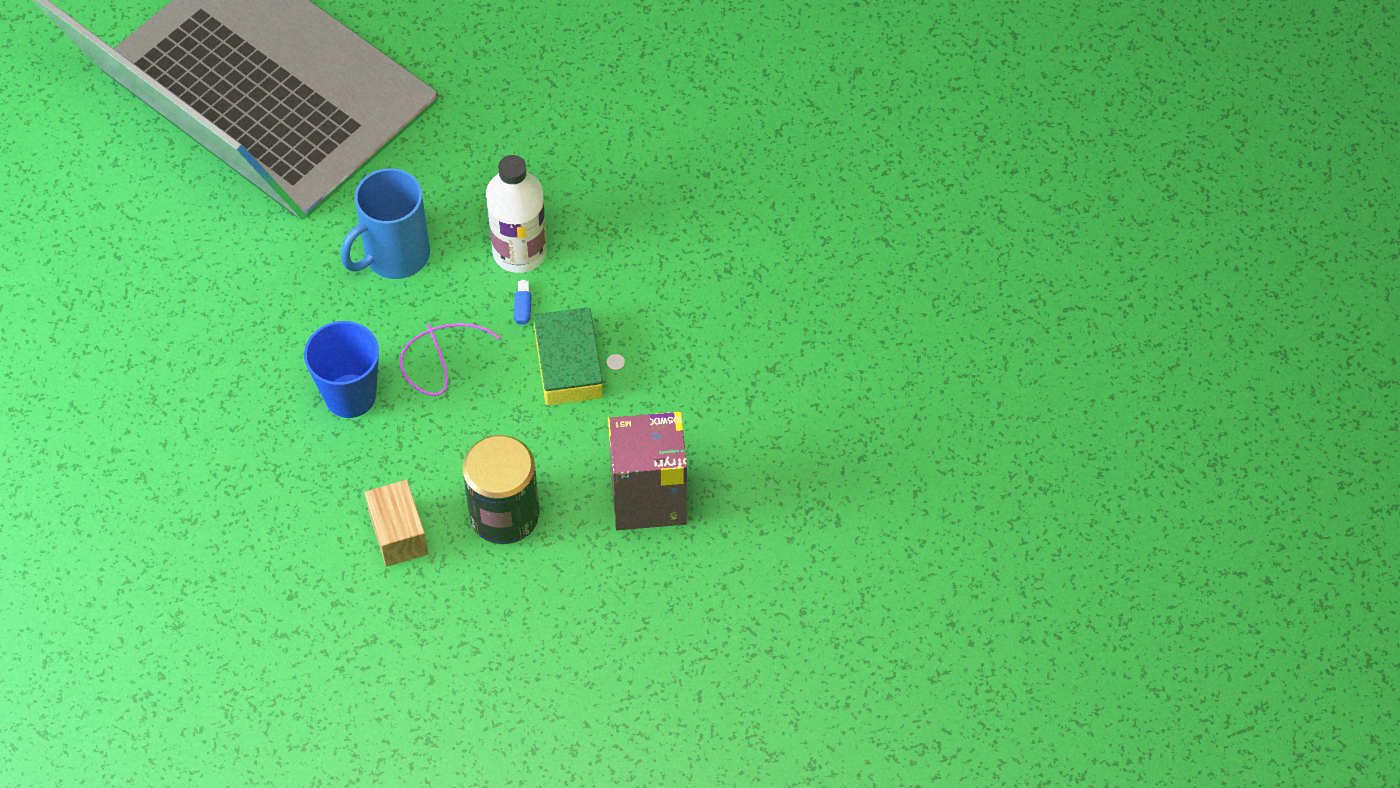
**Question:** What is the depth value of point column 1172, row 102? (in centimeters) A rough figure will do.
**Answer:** 307

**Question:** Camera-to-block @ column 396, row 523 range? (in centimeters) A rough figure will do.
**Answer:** 273

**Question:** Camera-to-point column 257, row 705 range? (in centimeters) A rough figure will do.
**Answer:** 267

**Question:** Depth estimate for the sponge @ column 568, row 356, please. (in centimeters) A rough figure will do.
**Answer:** 285

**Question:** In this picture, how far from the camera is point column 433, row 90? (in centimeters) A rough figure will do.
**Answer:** 306

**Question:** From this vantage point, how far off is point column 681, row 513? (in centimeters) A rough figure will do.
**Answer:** 276

